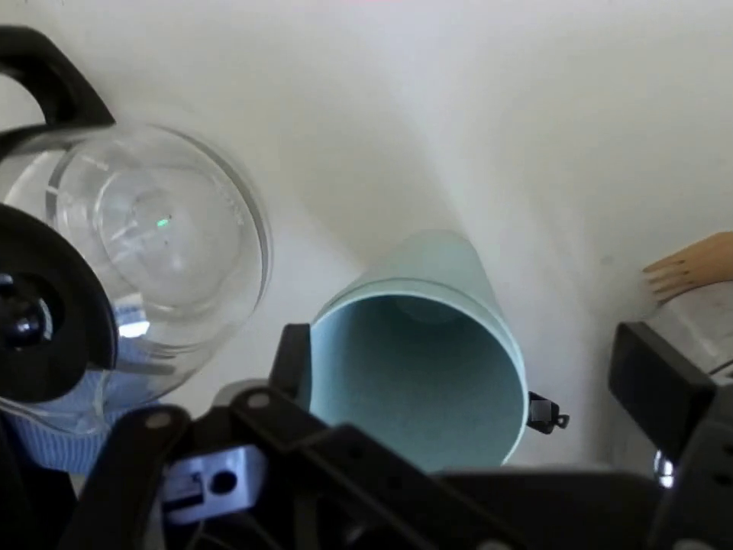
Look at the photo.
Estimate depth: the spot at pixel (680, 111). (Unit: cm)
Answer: 28.3 cm
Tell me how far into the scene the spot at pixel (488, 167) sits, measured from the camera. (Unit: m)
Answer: 0.311 m
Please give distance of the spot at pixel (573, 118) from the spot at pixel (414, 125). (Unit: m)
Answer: 0.082 m
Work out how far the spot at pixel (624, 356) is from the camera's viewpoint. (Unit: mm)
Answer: 154 mm
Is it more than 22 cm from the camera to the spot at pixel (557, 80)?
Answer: yes
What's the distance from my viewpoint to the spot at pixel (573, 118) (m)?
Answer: 0.294 m
